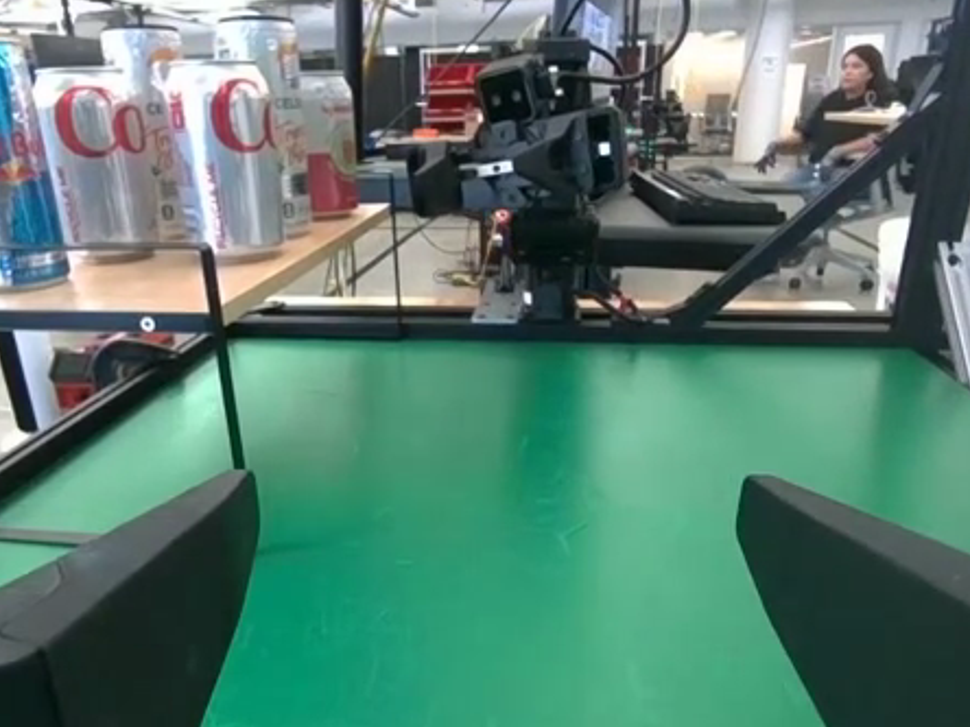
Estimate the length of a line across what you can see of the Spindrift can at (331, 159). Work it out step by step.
Real size ≈ 11.4 cm
Opposite edges: (324, 73), (337, 214)
Size in pixels = sqrt((337 - 324)^2 + (214 - 73)^2) = 142 px
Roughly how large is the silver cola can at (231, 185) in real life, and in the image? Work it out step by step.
Real size ≈ 11.7 cm
Opposite edges: (213, 63), (243, 257)
Size in pixels = sqrt((243 - 213)^2 + (257 - 63)^2) = 196 px
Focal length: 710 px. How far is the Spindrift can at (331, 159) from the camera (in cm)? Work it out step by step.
Distance from the camera = focal length * real size / size in pixels = 710 * 11.4 / 142 = 57.0 cm
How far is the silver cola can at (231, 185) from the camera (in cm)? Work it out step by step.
Distance from the camera = focal length * real size / size in pixels = 710 * 11.7 / 196 = 42.4 cm
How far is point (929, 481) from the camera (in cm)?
45.3
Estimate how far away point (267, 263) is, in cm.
45.9
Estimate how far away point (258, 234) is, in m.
0.460
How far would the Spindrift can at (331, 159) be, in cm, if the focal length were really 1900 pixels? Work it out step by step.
Distance from the camera = focal length * real size / size in pixels = 1900 * 11.4 / 142 = 152.5 cm
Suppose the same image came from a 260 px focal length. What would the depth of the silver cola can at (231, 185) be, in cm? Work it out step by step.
Distance from the camera = focal length * real size / size in pixels = 260 * 11.7 / 196 = 15.5 cm
